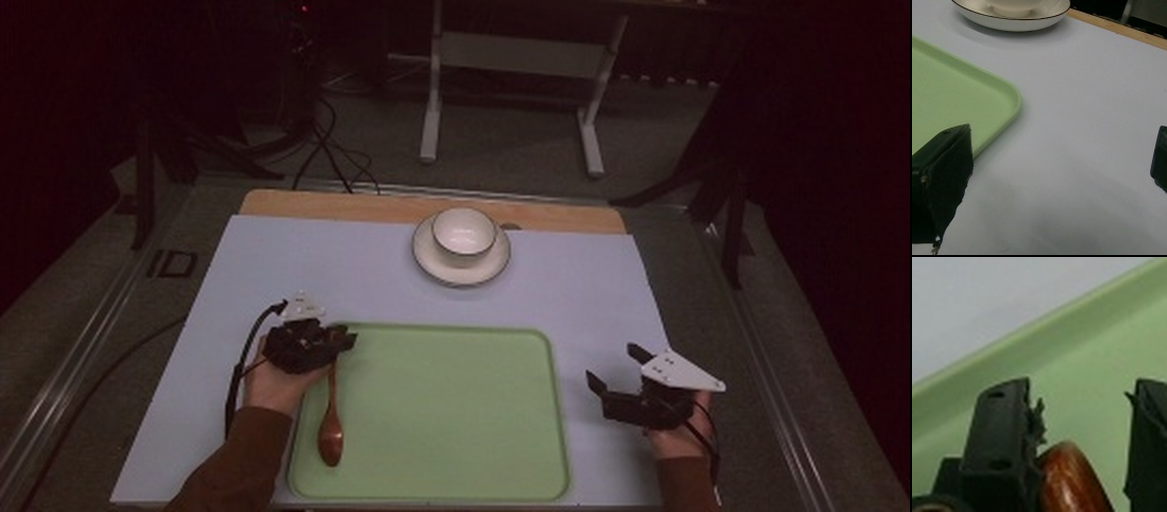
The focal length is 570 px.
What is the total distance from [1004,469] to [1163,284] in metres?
0.116

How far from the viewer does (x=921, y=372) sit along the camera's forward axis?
6.09 inches

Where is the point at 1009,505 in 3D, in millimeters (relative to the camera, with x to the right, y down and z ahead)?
(-4, 17, 76)

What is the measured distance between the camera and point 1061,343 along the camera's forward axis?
0.521ft

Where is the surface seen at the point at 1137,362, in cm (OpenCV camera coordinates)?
(2.8, -0.6, 16.4)

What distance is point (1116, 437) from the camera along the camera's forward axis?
148mm

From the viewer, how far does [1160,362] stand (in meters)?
0.166

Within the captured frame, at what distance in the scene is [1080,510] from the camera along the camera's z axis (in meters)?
0.086

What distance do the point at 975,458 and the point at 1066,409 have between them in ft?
0.238

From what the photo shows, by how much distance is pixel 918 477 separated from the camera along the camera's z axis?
0.133 meters

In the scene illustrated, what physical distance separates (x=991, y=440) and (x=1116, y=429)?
7.0 cm

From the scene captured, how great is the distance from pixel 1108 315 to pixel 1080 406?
3.2 centimetres

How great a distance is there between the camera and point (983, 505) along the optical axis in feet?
0.251

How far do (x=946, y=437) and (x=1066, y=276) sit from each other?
0.242ft

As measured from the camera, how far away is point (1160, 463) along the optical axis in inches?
3.42

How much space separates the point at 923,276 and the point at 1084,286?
0.051 metres

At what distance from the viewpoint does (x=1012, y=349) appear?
0.484 feet

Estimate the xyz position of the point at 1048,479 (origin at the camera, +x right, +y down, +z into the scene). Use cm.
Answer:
(0.1, 1.5, 8.8)
